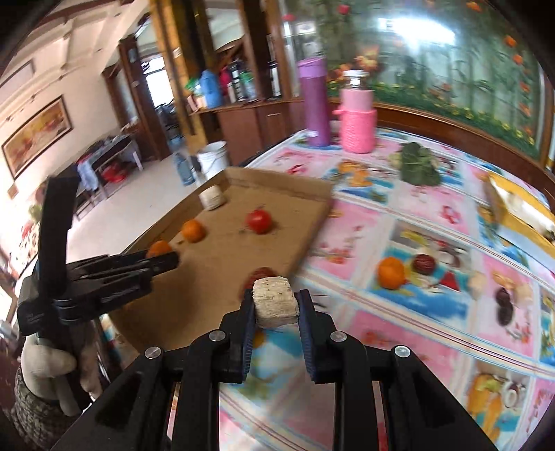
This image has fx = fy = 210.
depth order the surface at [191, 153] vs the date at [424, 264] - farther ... surface at [191, 153]
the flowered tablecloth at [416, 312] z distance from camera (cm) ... 16.9
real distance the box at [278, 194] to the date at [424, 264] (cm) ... 23.9
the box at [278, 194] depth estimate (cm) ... 33.9
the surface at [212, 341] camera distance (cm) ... 7.4
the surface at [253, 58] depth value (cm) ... 113.4
